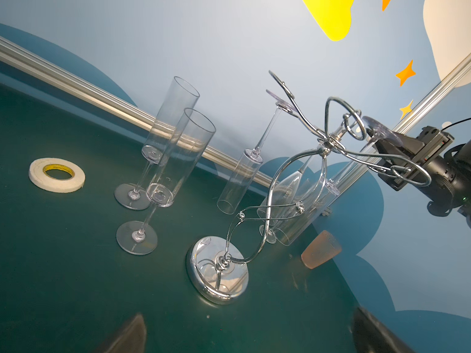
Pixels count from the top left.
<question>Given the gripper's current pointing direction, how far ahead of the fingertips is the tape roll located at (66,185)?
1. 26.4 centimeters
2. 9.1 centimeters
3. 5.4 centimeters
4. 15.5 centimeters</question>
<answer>1</answer>
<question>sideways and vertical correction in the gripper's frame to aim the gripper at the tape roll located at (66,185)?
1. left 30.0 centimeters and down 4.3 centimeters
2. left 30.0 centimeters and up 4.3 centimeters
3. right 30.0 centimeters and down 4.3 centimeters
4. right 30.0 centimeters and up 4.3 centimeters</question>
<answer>1</answer>
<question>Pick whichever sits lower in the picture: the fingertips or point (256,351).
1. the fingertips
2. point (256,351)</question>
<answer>2</answer>
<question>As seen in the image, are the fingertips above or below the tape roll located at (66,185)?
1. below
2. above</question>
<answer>1</answer>
